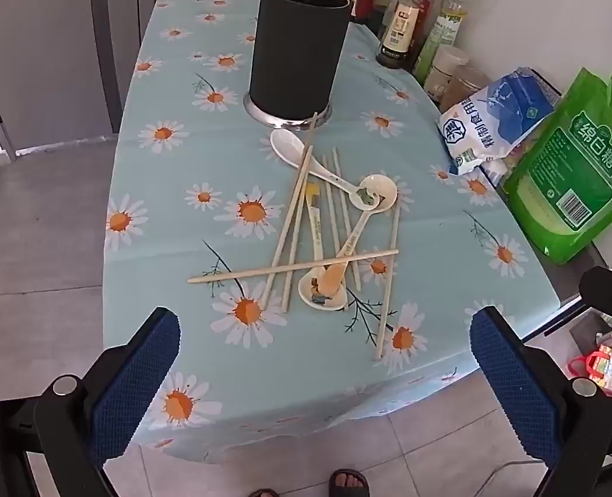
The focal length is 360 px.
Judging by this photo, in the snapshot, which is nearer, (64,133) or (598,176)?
(598,176)

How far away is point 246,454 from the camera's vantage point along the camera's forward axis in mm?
972

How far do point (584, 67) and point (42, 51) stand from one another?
5.670 ft

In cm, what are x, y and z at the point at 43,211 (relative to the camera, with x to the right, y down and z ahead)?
(-116.6, -12.6, 127.9)

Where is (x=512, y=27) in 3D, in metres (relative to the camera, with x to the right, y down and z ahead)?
(0.306, -0.323, 0.395)

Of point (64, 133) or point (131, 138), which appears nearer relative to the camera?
point (131, 138)

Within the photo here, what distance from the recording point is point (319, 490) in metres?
0.937

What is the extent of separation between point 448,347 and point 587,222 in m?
0.233

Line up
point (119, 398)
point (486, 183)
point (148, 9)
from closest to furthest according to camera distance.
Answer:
point (119, 398) → point (486, 183) → point (148, 9)

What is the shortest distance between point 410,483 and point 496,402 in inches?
18.38

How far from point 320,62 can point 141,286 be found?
30.2 cm

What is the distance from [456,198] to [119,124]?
5.285ft

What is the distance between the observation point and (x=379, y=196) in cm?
38.7

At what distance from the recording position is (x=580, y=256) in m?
0.365

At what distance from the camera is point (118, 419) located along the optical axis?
0.074 m

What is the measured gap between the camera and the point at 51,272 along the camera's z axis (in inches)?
45.52

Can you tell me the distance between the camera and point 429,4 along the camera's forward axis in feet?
1.574

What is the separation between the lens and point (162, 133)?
39.8 cm

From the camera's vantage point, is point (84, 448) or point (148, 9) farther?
point (148, 9)

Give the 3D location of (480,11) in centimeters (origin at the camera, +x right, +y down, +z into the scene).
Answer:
(28.3, -38.3, 44.3)

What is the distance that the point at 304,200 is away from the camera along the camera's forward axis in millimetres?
369

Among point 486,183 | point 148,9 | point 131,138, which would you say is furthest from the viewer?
point 148,9

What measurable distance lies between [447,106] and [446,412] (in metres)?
1.067
